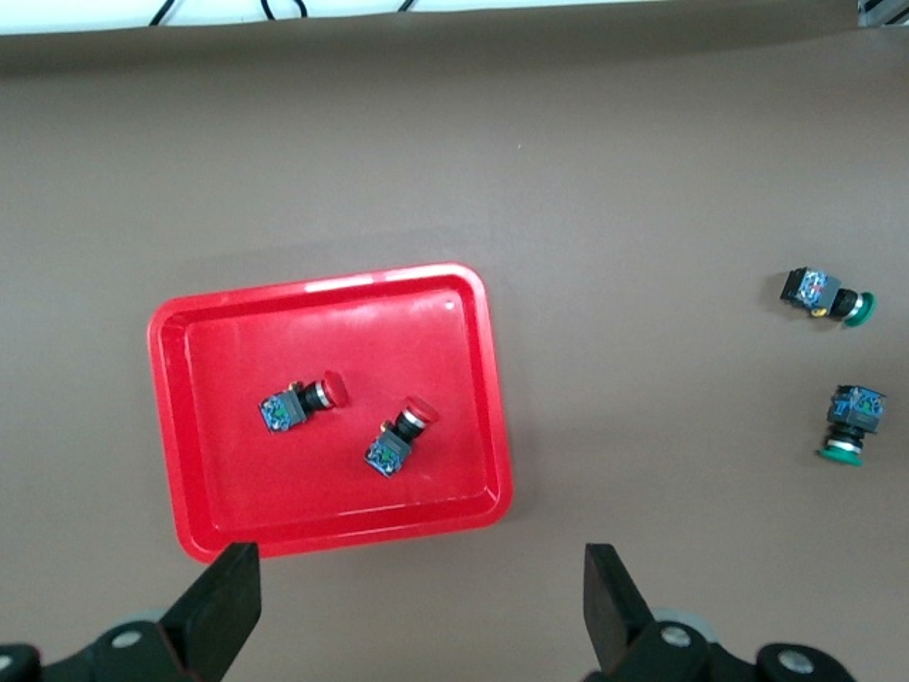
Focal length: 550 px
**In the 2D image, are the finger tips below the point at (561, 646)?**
No

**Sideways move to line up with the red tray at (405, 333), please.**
Left by 45 mm

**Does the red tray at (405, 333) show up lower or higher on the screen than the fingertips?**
Higher

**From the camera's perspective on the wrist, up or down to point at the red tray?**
Up

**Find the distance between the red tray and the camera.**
567 mm

